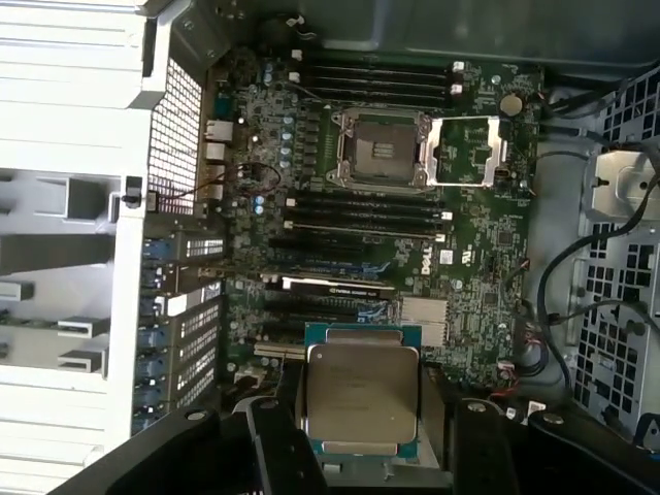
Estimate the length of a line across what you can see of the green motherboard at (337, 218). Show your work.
Real size ≈ 28.7 cm
Edge pixels: (226, 218), (529, 219)
Apparent size = sqrt((529 - 226)^2 + (219 - 218)^2) = 303 px
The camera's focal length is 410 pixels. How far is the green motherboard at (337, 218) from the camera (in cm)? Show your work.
Depth = focal length * real size / apparent size = 410 * 28.7 / 303 = 38.8 cm
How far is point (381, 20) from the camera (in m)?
0.329
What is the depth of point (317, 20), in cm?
34.0
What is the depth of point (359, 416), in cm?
15.8
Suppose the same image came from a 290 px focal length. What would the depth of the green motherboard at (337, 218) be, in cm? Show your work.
Depth = focal length * real size / apparent size = 290 * 28.7 / 303 = 27.5 cm
